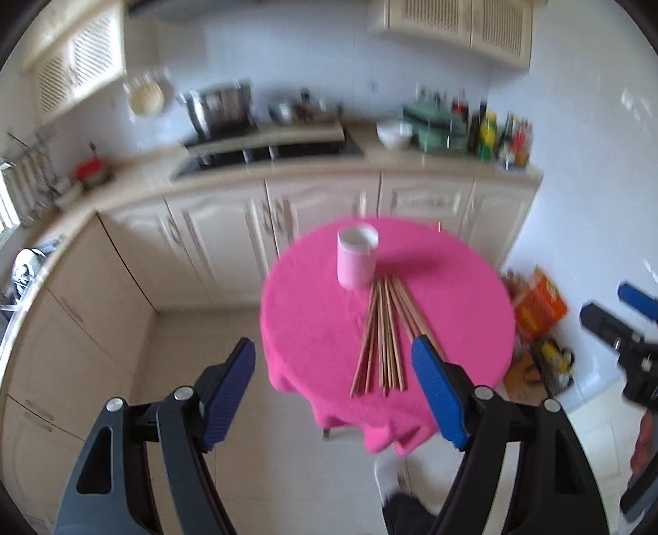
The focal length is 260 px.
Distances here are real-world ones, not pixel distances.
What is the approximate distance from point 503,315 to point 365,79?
3.980 feet

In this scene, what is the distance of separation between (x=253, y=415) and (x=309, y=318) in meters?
0.740

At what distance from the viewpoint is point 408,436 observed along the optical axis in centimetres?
32.8

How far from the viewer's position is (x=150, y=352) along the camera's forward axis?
1.105 m

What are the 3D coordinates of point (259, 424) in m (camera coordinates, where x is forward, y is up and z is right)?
(0.903, -0.647, -0.288)

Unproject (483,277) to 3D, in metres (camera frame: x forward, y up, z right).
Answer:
(0.559, -0.022, 0.380)

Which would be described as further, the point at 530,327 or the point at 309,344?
the point at 530,327

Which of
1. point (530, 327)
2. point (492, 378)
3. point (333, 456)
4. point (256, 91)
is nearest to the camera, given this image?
point (492, 378)

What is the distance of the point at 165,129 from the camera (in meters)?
1.070

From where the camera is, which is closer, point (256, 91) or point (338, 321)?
point (338, 321)

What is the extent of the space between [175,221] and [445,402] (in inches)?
41.04

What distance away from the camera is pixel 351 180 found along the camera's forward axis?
2.803 feet

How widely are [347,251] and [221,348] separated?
0.999m

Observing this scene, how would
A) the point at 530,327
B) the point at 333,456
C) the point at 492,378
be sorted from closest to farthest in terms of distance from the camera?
the point at 492,378
the point at 333,456
the point at 530,327

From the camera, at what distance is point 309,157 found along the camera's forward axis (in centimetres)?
88.4

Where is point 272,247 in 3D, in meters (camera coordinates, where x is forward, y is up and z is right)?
(1.021, 0.080, -0.224)

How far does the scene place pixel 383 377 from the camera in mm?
384

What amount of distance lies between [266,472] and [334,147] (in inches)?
51.67

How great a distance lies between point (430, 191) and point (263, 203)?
619 mm

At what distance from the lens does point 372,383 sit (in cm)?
38.6

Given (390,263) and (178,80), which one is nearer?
(390,263)

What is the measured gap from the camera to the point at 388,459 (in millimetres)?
800

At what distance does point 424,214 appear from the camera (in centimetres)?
97.6
